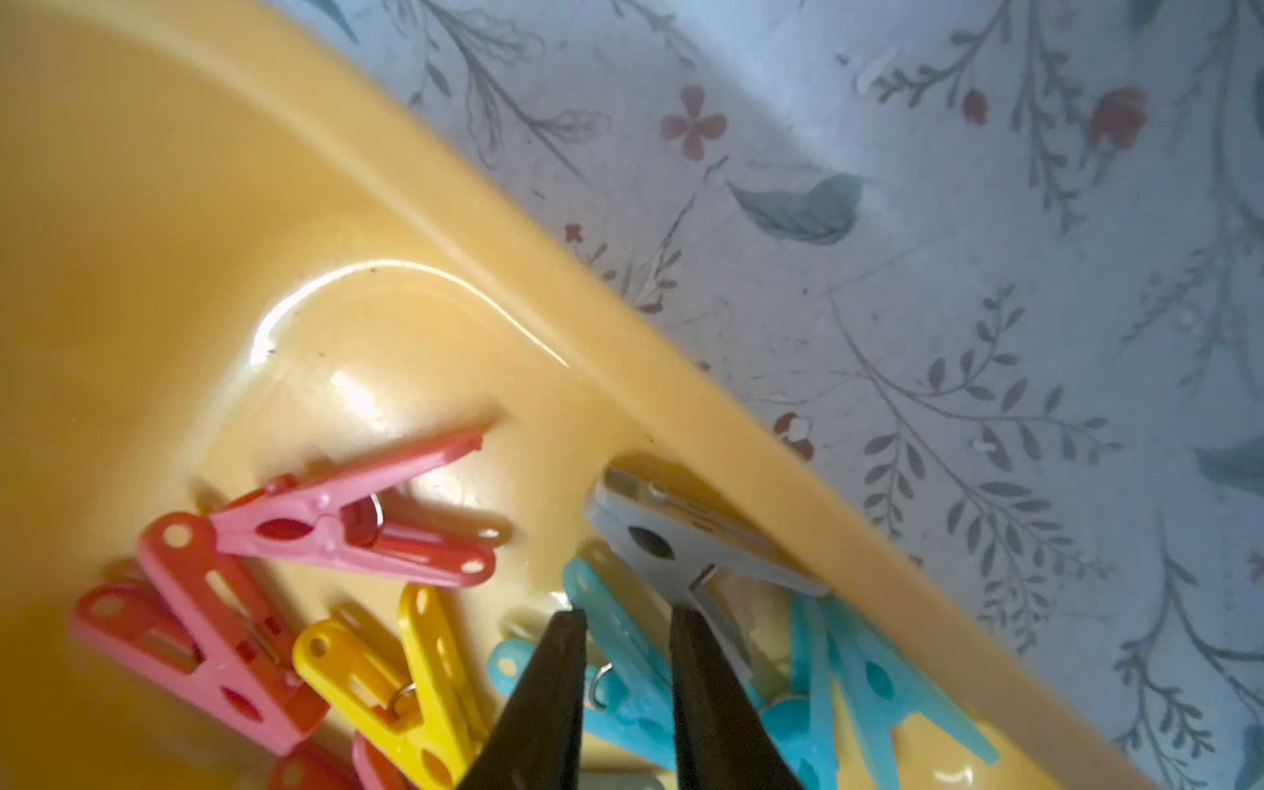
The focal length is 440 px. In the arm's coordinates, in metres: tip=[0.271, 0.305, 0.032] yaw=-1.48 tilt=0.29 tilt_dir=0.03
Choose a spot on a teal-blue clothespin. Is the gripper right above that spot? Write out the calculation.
Teal-blue clothespin: at (619, 659)
Where the gripper would land: (628, 608)
Offset right in the picture ≈ -0.002 m
Offset up in the picture ≈ -0.010 m
Picture right, in the arm's axes = (cos(yaw), sin(yaw)) = (cos(-1.48), sin(-1.48)) = (0.091, -0.996)
Picture up, in the arm's axes = (-sin(yaw), cos(yaw)) = (0.996, 0.091)
Move = offset right × picture right + offset up × picture up = -0.002 × (0.091, -0.996) + (-0.010) × (0.996, 0.091) = (-0.010, 0.001) m
New position = tip + move = (0.271, 0.305) + (-0.010, 0.001) = (0.261, 0.306) m
Length of the move = √((-0.010)² + 0.001²) = 0.010 m
Lined up (within 0.02 m)? 0.010 < 0.02, so yes
